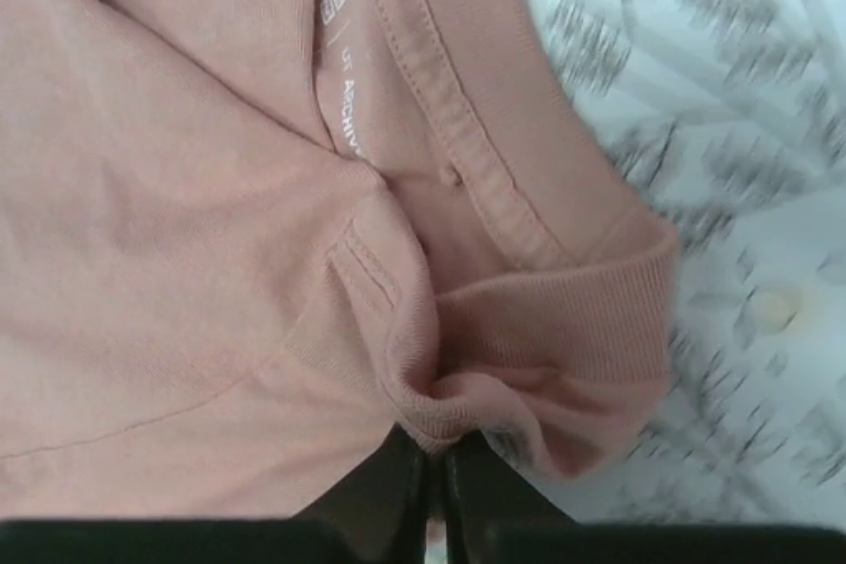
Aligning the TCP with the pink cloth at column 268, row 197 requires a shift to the left.
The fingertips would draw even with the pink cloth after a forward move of four centimetres.
